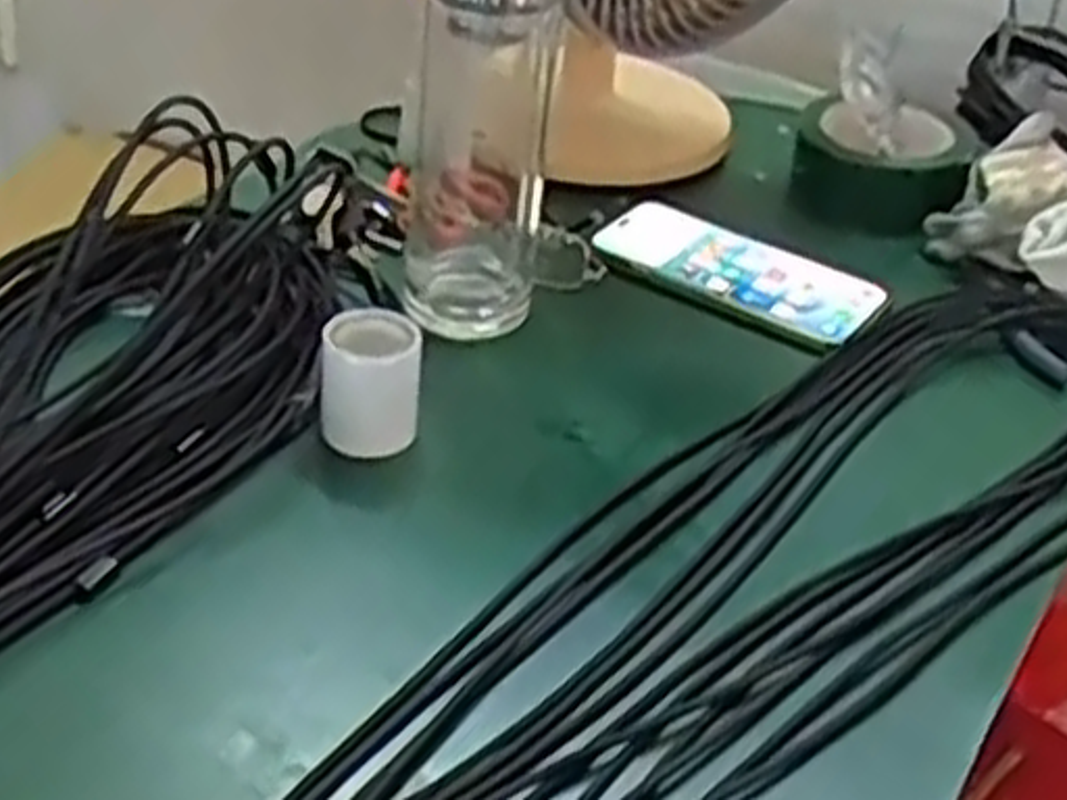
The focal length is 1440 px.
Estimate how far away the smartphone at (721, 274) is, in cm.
78.2
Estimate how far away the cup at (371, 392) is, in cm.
64.2
